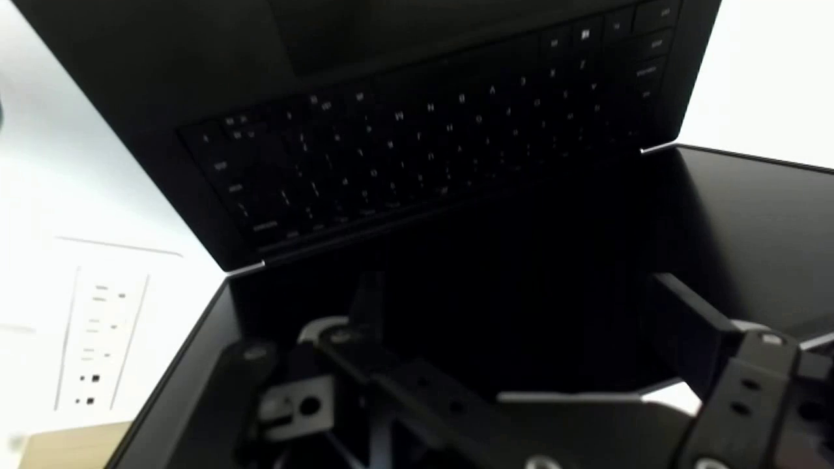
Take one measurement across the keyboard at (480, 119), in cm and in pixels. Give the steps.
Actual size ≈ 28.9 cm
Endpoints: (216, 190), (663, 71)
Apparent size = √((663 - 216)² + (190 - 71)²) = 463 px
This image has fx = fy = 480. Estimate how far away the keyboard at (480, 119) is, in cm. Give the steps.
Distance from the camera = focal length · actual size / apparent size = 480 · 28.9 / 463 = 30.0 cm
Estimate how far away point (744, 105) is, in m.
0.364
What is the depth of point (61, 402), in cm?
40.7
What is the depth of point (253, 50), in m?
0.233
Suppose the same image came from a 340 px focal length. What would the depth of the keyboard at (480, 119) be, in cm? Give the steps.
Distance from the camera = focal length · actual size / apparent size = 340 · 28.9 / 463 = 21.2 cm
